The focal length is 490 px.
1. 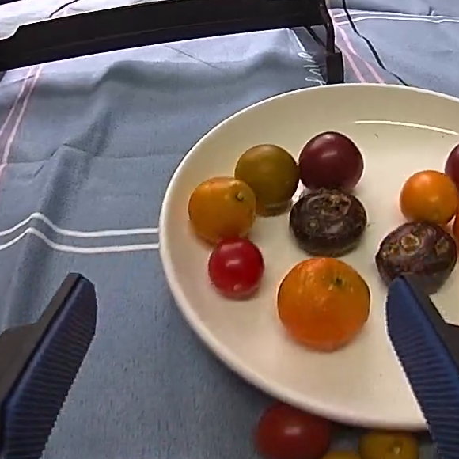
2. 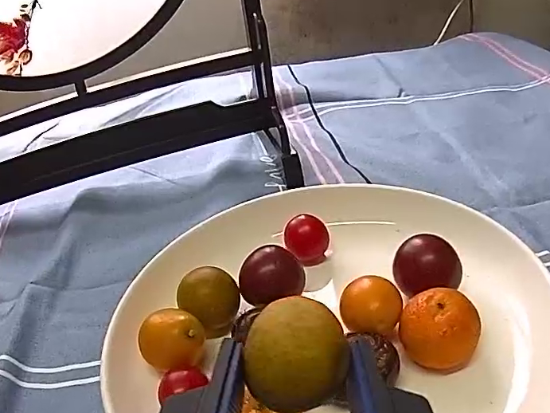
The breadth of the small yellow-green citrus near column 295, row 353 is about one inch.
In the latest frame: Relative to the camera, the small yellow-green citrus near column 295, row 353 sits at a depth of four inches.
